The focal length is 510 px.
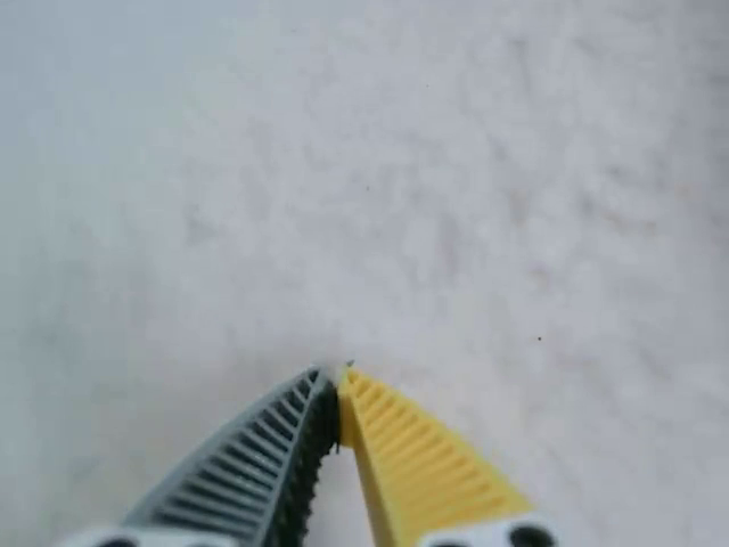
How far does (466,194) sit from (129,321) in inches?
4.84

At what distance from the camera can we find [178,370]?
16.8 centimetres

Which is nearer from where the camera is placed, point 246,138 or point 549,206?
point 549,206

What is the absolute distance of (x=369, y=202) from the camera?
0.587 feet

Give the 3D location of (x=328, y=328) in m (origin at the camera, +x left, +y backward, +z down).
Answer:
(0.012, -0.166, 0.018)

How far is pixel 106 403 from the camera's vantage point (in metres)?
0.168

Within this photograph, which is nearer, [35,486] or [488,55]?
[35,486]

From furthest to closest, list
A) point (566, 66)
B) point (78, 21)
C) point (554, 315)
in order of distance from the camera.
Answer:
1. point (78, 21)
2. point (566, 66)
3. point (554, 315)

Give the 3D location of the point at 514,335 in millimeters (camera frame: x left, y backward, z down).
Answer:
(-45, -157, 19)

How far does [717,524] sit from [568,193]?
0.102 metres

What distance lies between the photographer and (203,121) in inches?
7.86

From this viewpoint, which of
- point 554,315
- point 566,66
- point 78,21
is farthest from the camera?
point 78,21

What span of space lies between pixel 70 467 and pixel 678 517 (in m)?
0.178

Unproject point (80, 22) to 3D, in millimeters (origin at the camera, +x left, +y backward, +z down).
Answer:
(126, -227, -111)

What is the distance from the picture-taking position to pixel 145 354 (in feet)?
0.563

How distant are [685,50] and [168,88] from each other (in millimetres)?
194

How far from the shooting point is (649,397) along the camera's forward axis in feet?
0.481

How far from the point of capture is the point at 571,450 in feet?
0.476

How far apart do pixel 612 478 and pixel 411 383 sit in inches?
2.36

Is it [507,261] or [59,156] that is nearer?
[507,261]

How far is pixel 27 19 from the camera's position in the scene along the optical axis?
0.232 m

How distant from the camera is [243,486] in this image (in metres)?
0.084

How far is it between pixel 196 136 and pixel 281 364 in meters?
0.096
